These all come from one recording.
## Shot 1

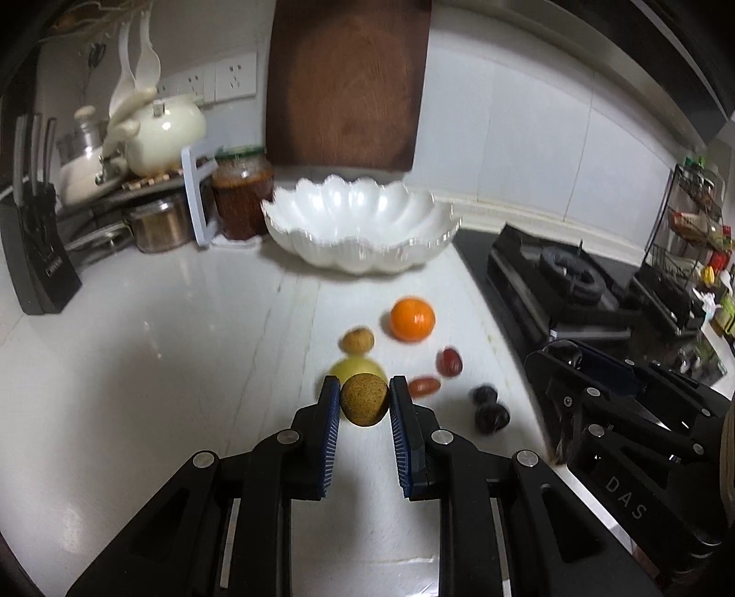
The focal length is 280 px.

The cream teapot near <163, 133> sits 28.8 centimetres from the camera.
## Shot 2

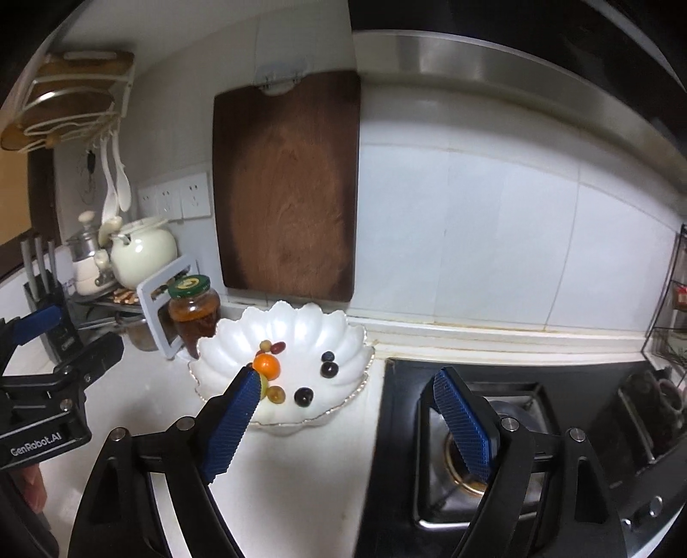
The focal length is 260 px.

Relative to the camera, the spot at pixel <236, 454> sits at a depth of 28.4 centimetres.
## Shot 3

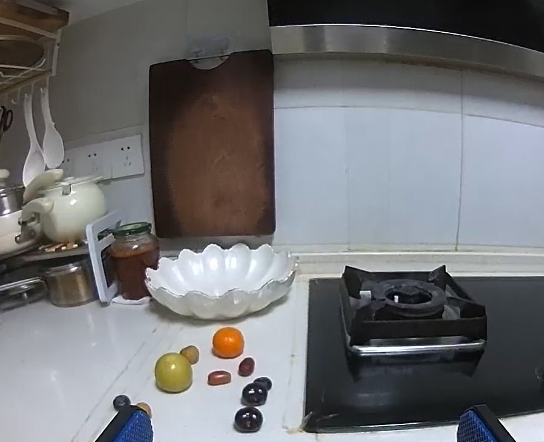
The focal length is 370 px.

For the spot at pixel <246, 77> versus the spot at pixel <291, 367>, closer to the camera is the spot at pixel <291, 367>.
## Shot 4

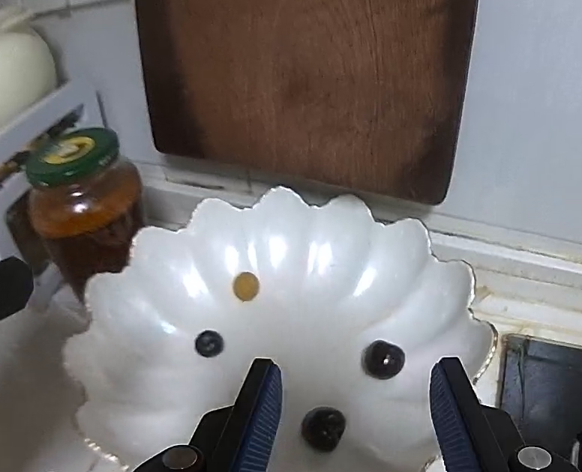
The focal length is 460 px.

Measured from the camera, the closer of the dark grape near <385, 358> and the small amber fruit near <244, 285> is the dark grape.
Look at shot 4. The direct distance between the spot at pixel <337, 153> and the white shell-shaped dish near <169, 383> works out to 21.4 centimetres.
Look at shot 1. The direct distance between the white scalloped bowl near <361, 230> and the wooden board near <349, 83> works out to 26.8 centimetres.
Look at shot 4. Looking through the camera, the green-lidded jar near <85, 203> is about 33.4 centimetres away.
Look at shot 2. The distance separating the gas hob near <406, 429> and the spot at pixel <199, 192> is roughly 56.5 centimetres.
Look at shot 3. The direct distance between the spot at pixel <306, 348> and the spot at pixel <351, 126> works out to 47.4 centimetres.
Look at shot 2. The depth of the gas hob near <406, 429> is 32.9 centimetres.
